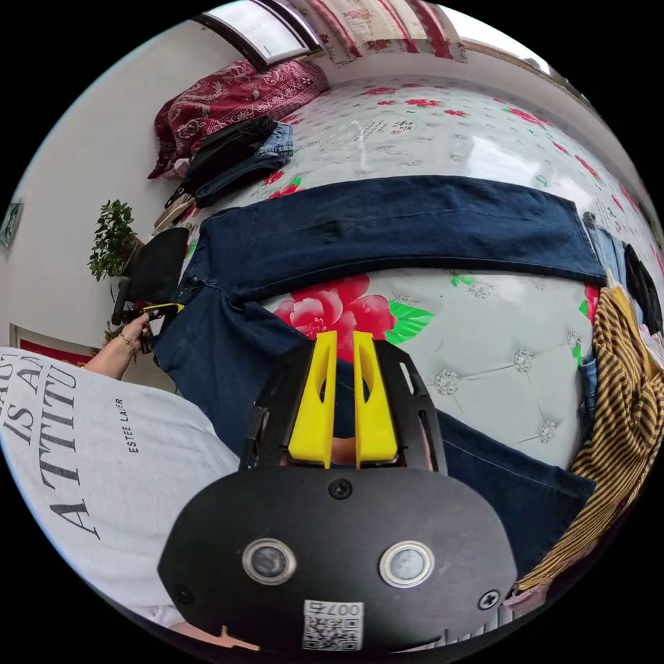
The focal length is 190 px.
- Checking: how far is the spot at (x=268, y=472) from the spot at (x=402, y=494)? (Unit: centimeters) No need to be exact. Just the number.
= 4
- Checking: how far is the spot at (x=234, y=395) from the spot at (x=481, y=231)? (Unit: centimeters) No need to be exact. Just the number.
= 51
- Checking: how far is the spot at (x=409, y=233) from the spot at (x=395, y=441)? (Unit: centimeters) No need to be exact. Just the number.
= 31
